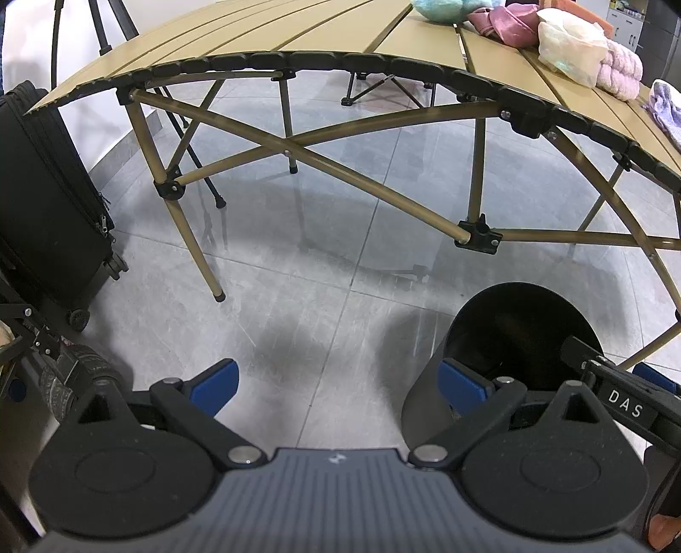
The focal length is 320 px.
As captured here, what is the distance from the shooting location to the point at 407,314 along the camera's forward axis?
0.61 m

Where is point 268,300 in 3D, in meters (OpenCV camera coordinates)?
(-0.142, 0.032, 0.630)

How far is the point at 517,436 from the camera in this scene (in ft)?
0.20

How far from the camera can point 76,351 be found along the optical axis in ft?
1.34

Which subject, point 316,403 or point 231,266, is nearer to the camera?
point 316,403

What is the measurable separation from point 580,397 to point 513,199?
880mm

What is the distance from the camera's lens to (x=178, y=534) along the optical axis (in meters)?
0.03

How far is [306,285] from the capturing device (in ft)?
2.12

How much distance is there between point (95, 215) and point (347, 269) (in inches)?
22.92

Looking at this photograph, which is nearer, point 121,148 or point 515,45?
point 515,45

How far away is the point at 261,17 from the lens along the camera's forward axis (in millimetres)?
247

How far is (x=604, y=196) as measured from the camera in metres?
0.20

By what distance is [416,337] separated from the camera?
0.58 m

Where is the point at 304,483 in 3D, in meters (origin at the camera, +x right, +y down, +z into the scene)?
(-0.006, 0.037, 0.051)

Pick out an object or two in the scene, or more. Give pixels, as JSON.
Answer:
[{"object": "black suitcase", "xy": [46, 191]}]

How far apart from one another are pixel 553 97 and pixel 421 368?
19.51 inches

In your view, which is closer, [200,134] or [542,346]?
[542,346]

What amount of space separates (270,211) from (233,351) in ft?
1.20
